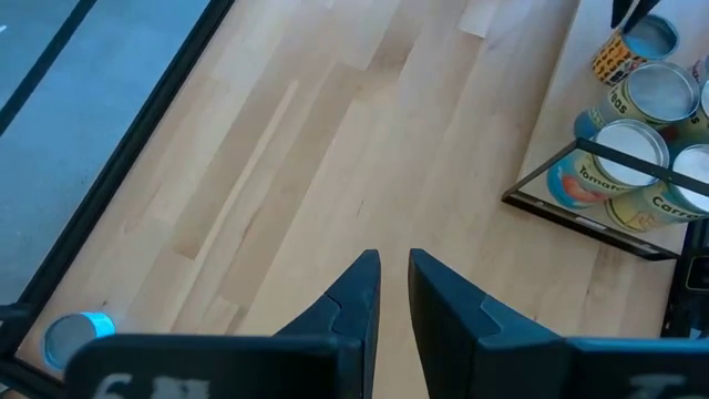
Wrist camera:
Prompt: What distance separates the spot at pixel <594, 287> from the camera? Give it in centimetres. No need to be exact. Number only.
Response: 44

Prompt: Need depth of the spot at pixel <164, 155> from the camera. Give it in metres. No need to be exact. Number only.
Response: 0.50

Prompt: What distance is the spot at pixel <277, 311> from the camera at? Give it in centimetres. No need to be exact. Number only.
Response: 45

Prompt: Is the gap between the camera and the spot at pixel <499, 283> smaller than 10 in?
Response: no

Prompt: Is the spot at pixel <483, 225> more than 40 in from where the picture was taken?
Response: no

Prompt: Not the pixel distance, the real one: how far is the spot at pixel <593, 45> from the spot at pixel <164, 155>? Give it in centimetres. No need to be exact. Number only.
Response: 61

